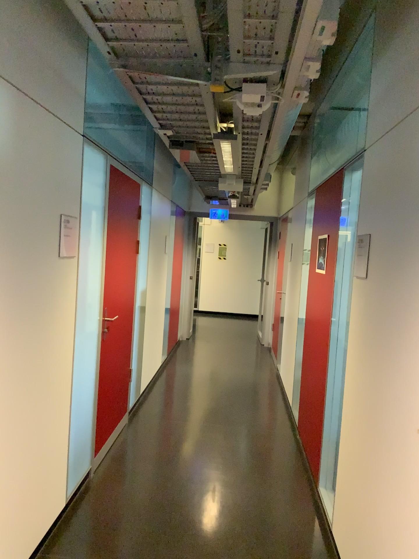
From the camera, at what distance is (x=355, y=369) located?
2.29 meters

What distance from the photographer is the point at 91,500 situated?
111 inches

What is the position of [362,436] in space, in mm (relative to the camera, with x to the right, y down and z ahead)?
(693, 737, 2096)

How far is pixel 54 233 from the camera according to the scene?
218 cm

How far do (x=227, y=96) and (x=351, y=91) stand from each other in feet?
8.58

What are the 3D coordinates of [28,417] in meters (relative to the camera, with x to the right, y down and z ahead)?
(-0.80, 0.64, 2.06)

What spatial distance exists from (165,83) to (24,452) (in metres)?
1.76

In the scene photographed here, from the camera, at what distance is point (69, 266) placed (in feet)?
7.93

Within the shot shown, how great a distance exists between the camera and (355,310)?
231cm

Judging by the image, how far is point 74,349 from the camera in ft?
8.56

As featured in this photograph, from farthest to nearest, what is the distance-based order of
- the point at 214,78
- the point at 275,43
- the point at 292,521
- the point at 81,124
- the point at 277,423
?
the point at 277,423 > the point at 292,521 > the point at 81,124 > the point at 214,78 > the point at 275,43

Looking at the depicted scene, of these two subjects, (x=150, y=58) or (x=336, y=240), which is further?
(x=336, y=240)

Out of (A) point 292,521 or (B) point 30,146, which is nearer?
(B) point 30,146

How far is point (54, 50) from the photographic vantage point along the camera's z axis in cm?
206

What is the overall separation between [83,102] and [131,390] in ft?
9.24

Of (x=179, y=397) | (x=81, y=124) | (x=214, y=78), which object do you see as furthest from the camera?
(x=179, y=397)

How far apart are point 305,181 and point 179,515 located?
330cm

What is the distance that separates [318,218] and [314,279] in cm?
54

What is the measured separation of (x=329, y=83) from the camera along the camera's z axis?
4.16m

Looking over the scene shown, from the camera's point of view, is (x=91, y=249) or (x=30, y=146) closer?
(x=30, y=146)

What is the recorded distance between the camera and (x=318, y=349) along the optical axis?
339 centimetres

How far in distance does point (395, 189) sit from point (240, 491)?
2178 millimetres

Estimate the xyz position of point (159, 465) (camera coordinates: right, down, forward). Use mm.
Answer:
(-352, 1367, 3314)
